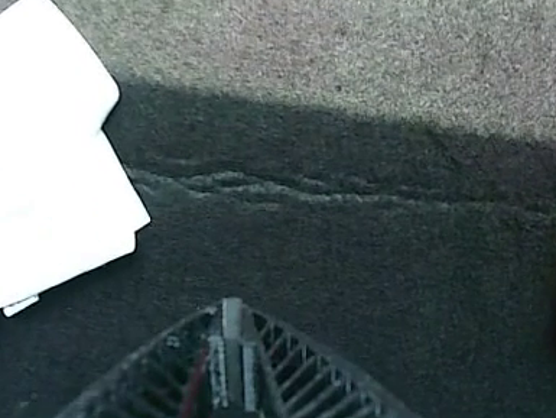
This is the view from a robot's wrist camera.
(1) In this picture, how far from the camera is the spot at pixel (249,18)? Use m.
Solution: around 0.249 metres
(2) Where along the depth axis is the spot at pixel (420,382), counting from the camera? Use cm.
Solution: around 27.5 centimetres
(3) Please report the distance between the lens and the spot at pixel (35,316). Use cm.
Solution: around 26.5 centimetres
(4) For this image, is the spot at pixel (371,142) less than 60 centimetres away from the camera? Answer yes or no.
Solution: yes
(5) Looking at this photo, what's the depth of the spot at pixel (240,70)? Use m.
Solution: around 0.252 metres
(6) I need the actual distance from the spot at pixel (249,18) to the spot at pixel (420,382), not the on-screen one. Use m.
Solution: around 0.163 metres
